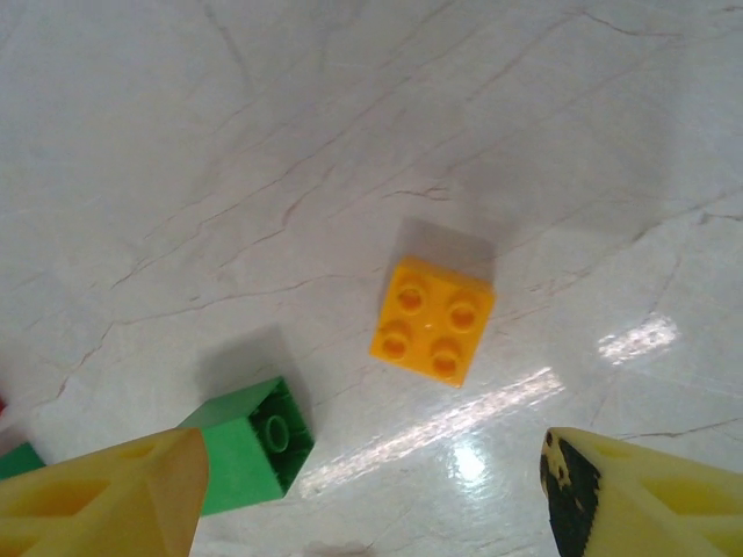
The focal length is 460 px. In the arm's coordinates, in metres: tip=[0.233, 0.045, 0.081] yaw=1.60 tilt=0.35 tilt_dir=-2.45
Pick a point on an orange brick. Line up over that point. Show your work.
Orange brick: at (432, 320)
Where the gripper would land: (408, 361)
Offset right in the picture: about 0.007 m
Offset up in the picture: about 0.014 m
Picture right, in the arm's axes = (cos(yaw), sin(yaw)) = (cos(1.60), sin(1.60)) = (-0.029, 1.000)
Picture up, in the arm's axes = (-sin(yaw), cos(yaw)) = (-1.000, -0.029)
Move = offset right * picture right + offset up * picture up = 0.007 * (-0.029, 1.000) + 0.014 * (-1.000, -0.029) = (-0.014, 0.007) m
Goal = tip + move = (0.233, 0.045) + (-0.014, 0.007) = (0.219, 0.052) m
Distance to move = sqrt((-0.014)^2 + 0.007^2) = 0.016 m
Lined up already (within 0.02 m)? 0.016 < 0.02, so yes
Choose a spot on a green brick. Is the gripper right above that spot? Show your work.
Green brick: at (246, 450)
Where the gripper would land: (408, 361)
Offset right in the picture: about -0.052 m
Offset up in the picture: about -0.031 m
Picture right, in the arm's axes = (cos(yaw), sin(yaw)) = (cos(1.60), sin(1.60)) = (-0.029, 1.000)
Picture up, in the arm's axes = (-sin(yaw), cos(yaw)) = (-1.000, -0.029)
Move = offset right * picture right + offset up * picture up = -0.052 * (-0.029, 1.000) + (-0.031) * (-1.000, -0.029) = (0.033, -0.051) m
Goal = tip + move = (0.233, 0.045) + (0.033, -0.051) = (0.266, -0.006) m
Distance to move = sqrt(0.033^2 + (-0.051)^2) = 0.061 m
Lined up (within 0.02 m)? 0.061 >= 0.02, so no
